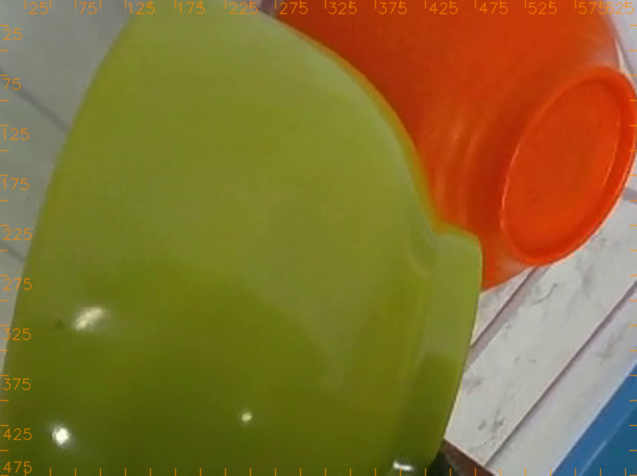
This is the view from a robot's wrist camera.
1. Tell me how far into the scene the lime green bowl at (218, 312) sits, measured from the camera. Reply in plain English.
The depth is 9.6 centimetres.
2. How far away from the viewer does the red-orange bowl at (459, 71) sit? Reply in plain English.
Estimated at 17.8 centimetres.
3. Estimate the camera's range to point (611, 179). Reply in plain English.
It's about 20.7 centimetres away.
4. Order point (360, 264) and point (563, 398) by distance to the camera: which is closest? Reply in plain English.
Point (360, 264) is the nearer one.
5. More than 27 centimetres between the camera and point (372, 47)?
No
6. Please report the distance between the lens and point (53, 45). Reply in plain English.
18.8 centimetres, roughly.
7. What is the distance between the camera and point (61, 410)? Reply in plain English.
9.3 centimetres.
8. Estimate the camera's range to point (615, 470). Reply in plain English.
Roughly 42.4 centimetres.
